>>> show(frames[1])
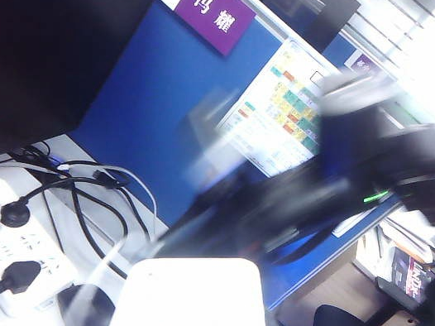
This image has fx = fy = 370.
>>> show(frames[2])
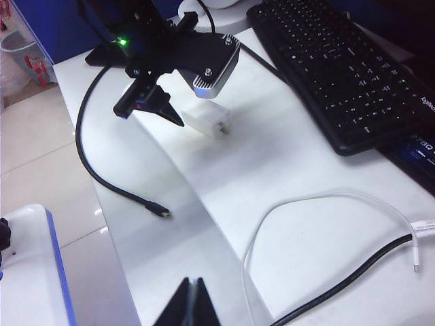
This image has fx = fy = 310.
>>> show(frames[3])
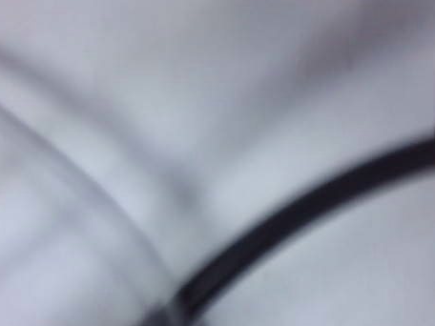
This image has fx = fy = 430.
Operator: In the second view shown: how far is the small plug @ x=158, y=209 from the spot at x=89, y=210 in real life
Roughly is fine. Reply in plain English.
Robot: The small plug @ x=158, y=209 lies at a distance from the spot at x=89, y=210 of about 1143mm.
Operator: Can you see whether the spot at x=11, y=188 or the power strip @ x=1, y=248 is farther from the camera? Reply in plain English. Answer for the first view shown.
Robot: Between the spot at x=11, y=188 and the power strip @ x=1, y=248, the object deeper in the scene is the spot at x=11, y=188.
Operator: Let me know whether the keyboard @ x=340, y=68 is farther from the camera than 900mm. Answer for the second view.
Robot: no
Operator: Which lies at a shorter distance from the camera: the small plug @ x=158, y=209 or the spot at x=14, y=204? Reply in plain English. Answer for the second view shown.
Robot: From the camera's viewpoint, the closer of the small plug @ x=158, y=209 and the spot at x=14, y=204 is the small plug @ x=158, y=209.
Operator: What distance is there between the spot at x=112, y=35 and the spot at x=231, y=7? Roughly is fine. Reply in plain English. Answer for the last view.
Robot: The 3D distance between the spot at x=112, y=35 and the spot at x=231, y=7 comes to 25mm.
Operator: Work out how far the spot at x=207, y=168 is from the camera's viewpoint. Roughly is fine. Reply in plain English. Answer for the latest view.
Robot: The spot at x=207, y=168 sits 97mm from the camera.
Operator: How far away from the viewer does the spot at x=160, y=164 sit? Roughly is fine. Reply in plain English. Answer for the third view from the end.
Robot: The camera is separated from the spot at x=160, y=164 by 766mm.
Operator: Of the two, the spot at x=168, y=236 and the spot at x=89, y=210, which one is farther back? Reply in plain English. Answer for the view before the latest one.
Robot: Between the spot at x=168, y=236 and the spot at x=89, y=210, the more distant from the lens is the spot at x=89, y=210.
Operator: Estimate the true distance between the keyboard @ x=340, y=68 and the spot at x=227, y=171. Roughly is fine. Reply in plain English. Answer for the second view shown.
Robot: The keyboard @ x=340, y=68 and the spot at x=227, y=171 sit about 240mm from each other.
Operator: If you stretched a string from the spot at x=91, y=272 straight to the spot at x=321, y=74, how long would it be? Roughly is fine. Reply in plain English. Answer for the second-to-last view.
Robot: The distance separating the spot at x=91, y=272 and the spot at x=321, y=74 is roughly 1200mm.
